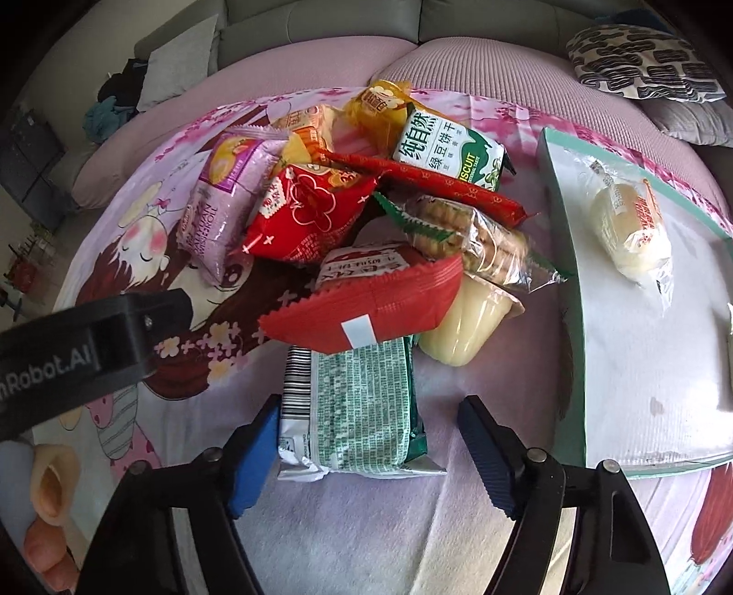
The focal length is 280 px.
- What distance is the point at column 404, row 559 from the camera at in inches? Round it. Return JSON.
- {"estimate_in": 4}
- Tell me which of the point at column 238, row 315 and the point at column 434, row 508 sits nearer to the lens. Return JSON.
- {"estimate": "point at column 434, row 508"}
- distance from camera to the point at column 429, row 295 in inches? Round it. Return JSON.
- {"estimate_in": 3}
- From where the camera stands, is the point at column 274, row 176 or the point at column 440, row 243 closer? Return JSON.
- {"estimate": "point at column 440, row 243"}
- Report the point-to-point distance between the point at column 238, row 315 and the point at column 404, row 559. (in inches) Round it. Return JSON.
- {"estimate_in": 6}
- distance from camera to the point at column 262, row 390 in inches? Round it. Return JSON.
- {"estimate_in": 5}
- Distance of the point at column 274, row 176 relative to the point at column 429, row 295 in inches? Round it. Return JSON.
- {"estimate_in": 4}
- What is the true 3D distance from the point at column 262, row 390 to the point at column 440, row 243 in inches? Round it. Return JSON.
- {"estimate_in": 4}
